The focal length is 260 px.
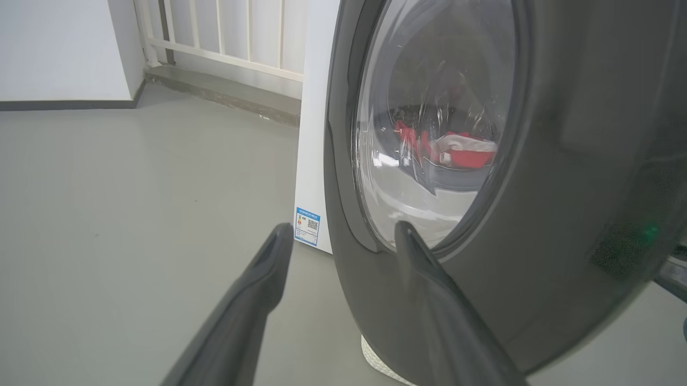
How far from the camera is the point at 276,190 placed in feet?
3.185

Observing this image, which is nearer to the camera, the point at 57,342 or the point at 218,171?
the point at 57,342

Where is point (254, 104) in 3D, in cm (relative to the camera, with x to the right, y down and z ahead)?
(-49.7, -56.9, 141.3)

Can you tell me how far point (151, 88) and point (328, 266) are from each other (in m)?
1.769

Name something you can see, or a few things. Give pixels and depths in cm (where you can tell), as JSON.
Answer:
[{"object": "blue label", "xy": [306, 227], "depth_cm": 71.3}, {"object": "door", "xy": [563, 160]}]

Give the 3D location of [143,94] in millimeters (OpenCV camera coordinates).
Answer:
(-1222, -693, 1524)

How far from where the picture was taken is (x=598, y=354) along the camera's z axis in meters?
0.647

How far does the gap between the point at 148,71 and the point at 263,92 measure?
73.8 centimetres

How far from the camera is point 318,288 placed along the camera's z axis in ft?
2.218

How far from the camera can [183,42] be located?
4.777 feet

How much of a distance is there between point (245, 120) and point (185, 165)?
0.528 meters

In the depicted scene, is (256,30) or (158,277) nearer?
(158,277)

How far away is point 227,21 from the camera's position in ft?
4.315

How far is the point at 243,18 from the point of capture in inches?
50.61

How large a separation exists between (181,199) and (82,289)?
1.195 ft

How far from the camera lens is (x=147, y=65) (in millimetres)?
1557

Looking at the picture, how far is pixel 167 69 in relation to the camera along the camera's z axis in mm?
1584

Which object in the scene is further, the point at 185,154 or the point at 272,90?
the point at 272,90
